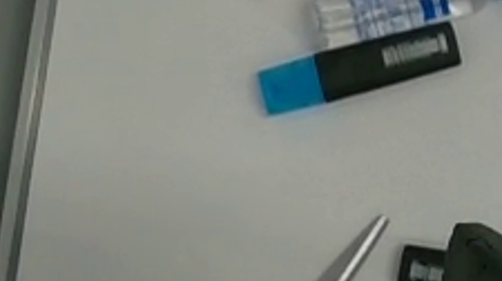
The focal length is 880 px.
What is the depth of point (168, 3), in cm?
50.6
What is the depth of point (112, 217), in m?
0.505
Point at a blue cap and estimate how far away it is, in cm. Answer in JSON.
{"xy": [288, 85], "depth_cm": 46.4}
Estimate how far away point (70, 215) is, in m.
0.513
